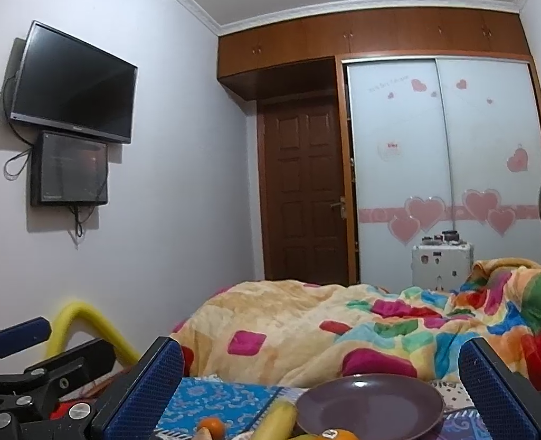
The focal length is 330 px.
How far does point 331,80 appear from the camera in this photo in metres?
2.682

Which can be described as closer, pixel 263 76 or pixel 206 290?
pixel 206 290

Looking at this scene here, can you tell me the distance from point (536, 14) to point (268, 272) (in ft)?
10.759

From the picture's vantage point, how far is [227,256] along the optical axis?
2685 mm

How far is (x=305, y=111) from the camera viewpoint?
300.3cm

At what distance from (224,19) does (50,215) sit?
7.152 ft

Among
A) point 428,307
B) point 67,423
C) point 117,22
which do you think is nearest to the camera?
point 67,423

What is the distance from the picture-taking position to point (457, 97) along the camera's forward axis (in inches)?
76.74

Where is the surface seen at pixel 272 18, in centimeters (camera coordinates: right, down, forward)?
(-4.6, -170.9, 239.9)

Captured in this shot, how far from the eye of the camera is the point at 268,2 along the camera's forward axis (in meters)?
2.218

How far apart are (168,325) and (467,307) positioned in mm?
1632

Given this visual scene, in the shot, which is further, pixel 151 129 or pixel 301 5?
pixel 301 5

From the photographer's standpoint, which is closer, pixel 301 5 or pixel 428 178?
pixel 428 178

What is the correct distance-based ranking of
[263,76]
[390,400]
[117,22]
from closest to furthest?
[390,400]
[117,22]
[263,76]

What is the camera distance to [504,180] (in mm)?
1826

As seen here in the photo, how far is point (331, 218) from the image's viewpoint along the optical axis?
9.506 feet

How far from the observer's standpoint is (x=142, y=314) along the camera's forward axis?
1.653 metres

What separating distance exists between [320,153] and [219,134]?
3.059 ft

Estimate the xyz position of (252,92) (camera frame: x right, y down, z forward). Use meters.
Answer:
(-0.199, -1.217, 2.956)

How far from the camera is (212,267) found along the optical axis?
96.15 inches

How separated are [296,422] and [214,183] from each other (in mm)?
2329

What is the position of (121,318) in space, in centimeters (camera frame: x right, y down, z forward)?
(-78.0, 47.5, 149.6)

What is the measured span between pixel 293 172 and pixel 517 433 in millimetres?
3038
